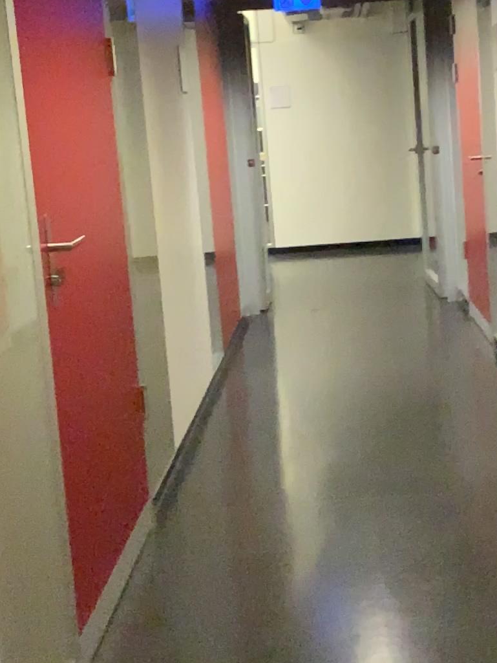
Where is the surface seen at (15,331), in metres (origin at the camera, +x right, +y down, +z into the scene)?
(-0.49, 0.00, 2.21)

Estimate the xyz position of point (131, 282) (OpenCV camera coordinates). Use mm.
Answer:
(-390, -164, 3475)

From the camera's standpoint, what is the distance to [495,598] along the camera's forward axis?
278 centimetres

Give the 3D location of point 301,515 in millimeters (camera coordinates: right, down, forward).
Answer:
(179, 610, 3485)

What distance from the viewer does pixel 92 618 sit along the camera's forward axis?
2841 millimetres

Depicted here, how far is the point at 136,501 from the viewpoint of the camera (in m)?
3.47

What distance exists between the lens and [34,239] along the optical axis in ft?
7.78

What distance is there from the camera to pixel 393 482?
372cm

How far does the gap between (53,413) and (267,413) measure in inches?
89.7

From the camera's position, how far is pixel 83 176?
279 centimetres

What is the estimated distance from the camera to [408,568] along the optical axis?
3.01 m

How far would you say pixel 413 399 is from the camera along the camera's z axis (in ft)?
15.5

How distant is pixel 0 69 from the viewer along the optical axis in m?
2.19
